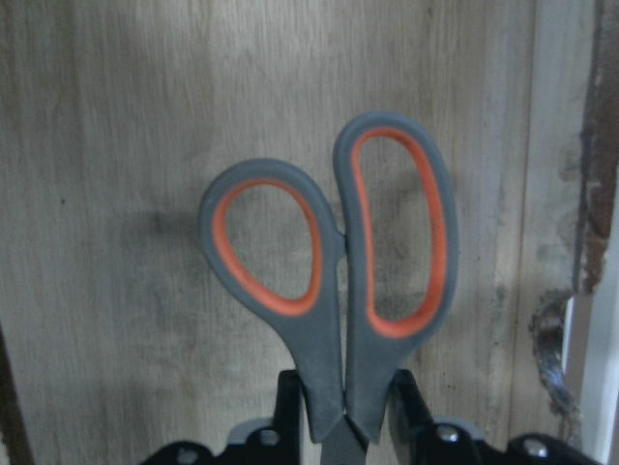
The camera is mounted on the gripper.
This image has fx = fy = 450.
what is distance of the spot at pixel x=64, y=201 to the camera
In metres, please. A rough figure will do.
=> ~0.18m
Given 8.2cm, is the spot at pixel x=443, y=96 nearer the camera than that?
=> No
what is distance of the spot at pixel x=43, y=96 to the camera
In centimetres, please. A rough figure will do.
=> ~17cm
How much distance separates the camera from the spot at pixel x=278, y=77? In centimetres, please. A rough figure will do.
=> ~18cm
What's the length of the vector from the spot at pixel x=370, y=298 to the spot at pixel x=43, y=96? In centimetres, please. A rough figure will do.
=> ~14cm
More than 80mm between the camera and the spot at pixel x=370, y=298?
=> Yes
